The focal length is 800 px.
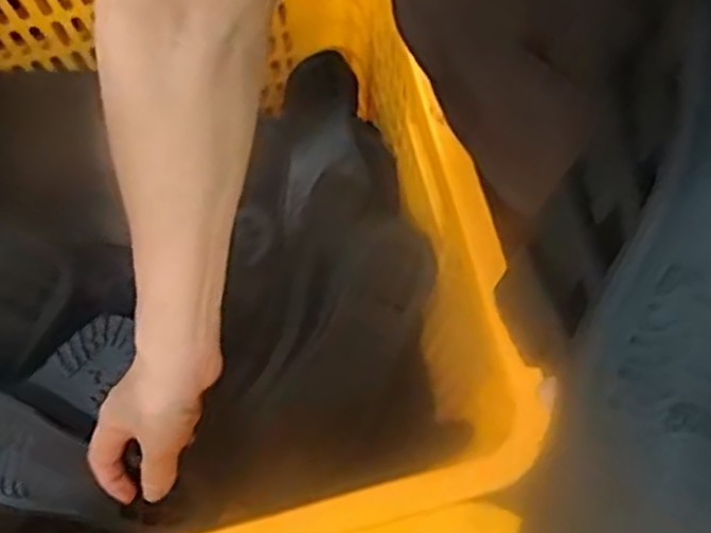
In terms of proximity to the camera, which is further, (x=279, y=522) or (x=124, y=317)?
(x=124, y=317)

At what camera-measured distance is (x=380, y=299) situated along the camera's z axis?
23.82 inches

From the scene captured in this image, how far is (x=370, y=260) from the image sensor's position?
0.613m

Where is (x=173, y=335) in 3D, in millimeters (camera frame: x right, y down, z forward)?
(-103, 39, 451)

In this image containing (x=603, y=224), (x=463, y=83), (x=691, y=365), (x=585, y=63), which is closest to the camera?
(x=691, y=365)

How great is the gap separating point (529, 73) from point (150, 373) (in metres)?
0.268

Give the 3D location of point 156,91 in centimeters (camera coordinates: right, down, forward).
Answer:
(-8.8, -7.7, 35.8)

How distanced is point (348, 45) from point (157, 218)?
0.378 metres

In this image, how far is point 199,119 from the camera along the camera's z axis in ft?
1.220

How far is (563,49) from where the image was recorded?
0.350m

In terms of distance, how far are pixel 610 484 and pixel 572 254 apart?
0.148 m

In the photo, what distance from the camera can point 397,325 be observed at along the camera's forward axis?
601 mm

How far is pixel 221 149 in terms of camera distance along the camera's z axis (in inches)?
15.42

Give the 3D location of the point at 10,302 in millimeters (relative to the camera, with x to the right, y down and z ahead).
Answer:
(-252, 27, 586)

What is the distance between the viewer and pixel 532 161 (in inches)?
16.41

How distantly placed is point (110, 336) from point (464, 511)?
29.4 cm

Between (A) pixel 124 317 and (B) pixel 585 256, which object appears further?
(A) pixel 124 317

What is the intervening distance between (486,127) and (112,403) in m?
0.286

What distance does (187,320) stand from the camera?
44.7 centimetres

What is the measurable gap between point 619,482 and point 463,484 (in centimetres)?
25.3

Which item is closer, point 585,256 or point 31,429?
point 585,256

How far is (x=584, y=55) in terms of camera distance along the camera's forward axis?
1.126 feet

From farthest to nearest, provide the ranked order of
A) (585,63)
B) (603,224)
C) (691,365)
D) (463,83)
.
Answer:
(463,83)
(585,63)
(603,224)
(691,365)
